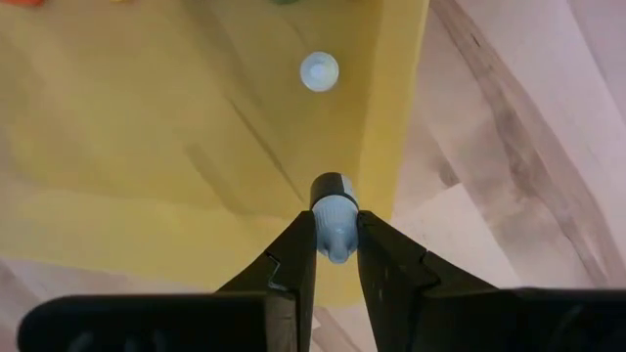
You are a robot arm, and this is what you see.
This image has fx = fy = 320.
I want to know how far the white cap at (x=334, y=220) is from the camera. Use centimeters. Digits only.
10.3
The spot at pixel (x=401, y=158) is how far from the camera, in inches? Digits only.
7.5
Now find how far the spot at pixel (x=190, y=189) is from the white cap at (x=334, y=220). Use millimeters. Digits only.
135
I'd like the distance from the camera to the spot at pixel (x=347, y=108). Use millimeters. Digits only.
184
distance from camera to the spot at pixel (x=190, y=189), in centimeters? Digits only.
20.7
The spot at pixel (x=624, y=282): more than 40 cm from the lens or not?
Nope.
